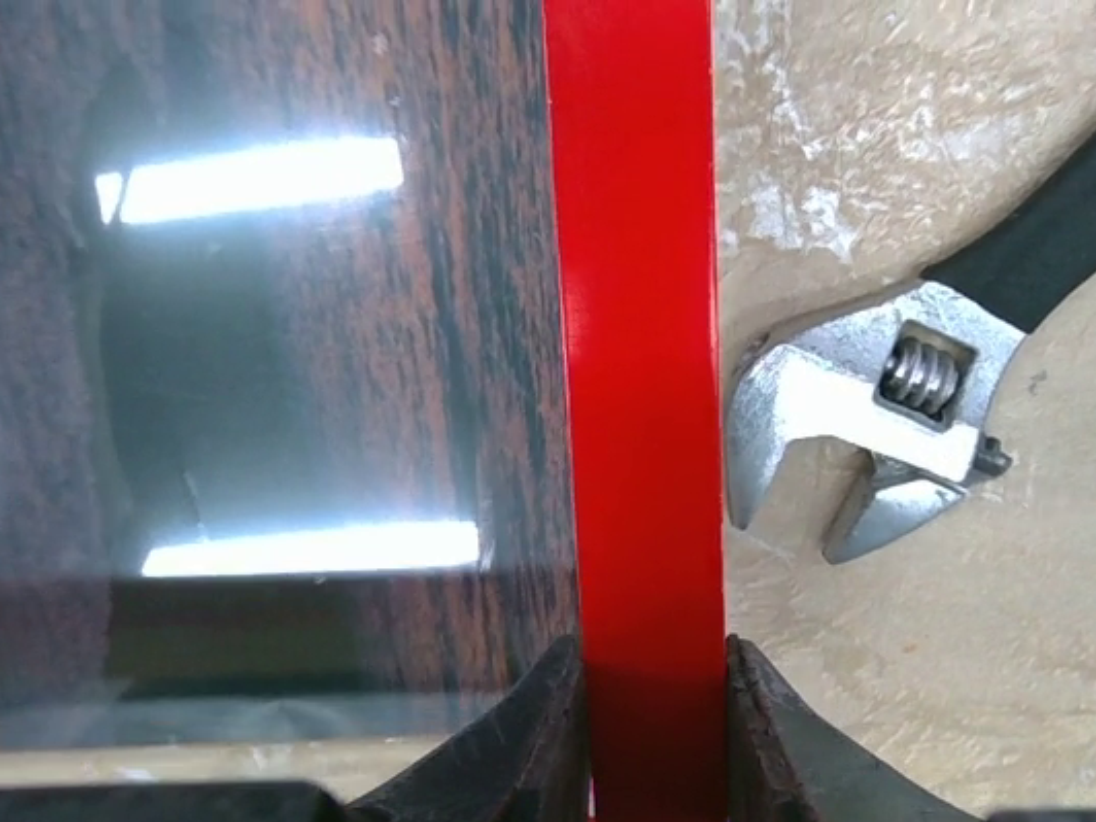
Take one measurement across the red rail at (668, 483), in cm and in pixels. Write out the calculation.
True size ≈ 2.0 cm
Opposite edges: (573, 486), (721, 482)
Size in pixels = √((721 − 573)² + (486 − 482)²) = 148 px
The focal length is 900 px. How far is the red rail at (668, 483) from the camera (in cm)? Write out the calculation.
Depth = focal length × true size ÷ size in pixels = 900 × 2.0 ÷ 148 = 12.2 cm
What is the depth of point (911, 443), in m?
0.170
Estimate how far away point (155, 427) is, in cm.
17.4
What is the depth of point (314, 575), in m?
0.186
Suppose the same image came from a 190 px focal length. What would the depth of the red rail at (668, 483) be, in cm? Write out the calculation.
Depth = focal length × true size ÷ size in pixels = 190 × 2.0 ÷ 148 = 2.6 cm
